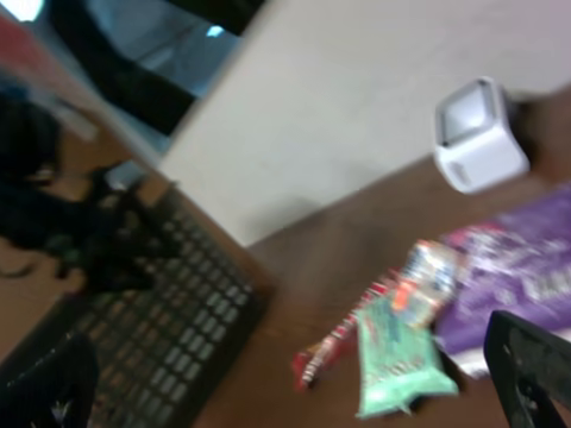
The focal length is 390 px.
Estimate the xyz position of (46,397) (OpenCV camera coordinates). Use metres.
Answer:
(-0.048, 0.037, 0.076)

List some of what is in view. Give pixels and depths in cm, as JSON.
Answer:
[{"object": "scanner", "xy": [479, 137], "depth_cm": 44.5}, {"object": "purple pack", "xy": [551, 279], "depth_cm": 24.8}, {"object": "basket", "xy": [176, 345], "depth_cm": 60.5}]

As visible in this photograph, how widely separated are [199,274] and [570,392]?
0.614 m

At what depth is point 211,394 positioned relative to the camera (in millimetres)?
626

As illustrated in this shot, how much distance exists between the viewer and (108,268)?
0.423 m

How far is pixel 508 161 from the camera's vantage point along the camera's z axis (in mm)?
439

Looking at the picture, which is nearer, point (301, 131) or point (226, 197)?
point (301, 131)

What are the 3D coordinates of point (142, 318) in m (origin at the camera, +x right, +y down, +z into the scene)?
(-0.218, 0.158, 0.582)

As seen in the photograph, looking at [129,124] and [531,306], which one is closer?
[531,306]

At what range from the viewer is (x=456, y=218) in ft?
1.562

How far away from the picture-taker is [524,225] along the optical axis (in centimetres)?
30.1

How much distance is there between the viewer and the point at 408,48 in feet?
1.864

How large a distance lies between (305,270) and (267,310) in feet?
0.334

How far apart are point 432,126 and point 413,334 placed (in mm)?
406

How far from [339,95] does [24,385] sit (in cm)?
66.8

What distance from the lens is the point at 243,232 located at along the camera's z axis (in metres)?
1.147

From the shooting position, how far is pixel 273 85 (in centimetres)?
72.6

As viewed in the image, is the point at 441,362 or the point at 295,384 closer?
the point at 441,362
